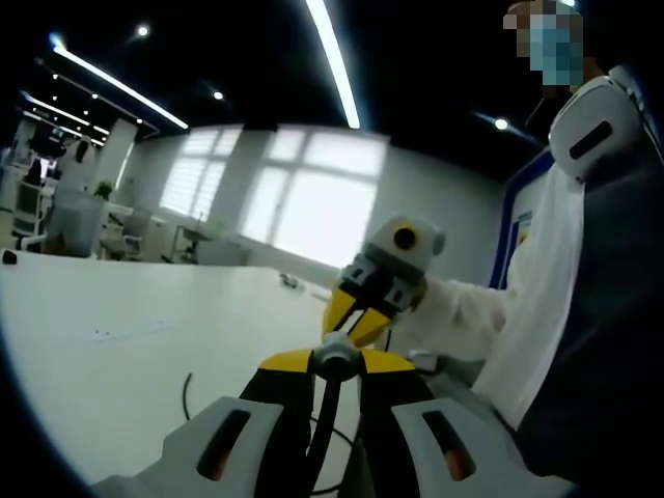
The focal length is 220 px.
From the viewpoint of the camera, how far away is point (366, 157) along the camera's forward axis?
2377mm

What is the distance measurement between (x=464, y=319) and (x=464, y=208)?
226.8 centimetres

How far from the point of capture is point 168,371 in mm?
317

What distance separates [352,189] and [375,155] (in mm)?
505

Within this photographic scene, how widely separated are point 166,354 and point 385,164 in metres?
2.50

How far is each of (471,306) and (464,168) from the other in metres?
2.46

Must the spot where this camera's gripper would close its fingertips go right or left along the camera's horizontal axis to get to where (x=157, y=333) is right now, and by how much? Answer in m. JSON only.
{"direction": "left", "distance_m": 0.485}

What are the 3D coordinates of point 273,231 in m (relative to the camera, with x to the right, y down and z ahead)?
(-0.734, -0.218, 2.585)

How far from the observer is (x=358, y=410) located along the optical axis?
0.43 meters

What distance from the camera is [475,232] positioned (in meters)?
2.05

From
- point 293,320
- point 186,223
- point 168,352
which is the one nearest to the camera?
point 168,352

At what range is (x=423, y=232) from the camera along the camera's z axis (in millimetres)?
239

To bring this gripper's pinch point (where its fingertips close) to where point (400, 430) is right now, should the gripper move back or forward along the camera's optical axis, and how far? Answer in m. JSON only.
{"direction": "back", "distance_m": 0.072}

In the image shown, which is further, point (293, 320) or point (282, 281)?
point (282, 281)

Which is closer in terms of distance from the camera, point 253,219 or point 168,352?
point 168,352

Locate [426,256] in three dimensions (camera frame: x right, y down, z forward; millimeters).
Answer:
(109, 8, 241)

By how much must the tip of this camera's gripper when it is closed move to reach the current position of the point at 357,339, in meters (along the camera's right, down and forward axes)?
(0.015, 0.012, 0.046)

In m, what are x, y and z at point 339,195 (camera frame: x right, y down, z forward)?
(0.066, -0.614, 2.429)

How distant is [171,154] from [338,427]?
474.2cm

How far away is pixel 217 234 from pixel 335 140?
201.7 cm

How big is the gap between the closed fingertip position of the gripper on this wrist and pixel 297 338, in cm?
72.1

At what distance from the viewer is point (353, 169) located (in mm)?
2408

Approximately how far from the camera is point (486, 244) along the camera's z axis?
2.02m

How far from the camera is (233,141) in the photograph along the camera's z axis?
109.47 inches

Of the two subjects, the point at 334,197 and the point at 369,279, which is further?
the point at 334,197

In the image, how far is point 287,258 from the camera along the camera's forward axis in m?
2.54

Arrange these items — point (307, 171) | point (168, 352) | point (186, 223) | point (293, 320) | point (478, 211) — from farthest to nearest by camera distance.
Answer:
1. point (186, 223)
2. point (307, 171)
3. point (478, 211)
4. point (293, 320)
5. point (168, 352)
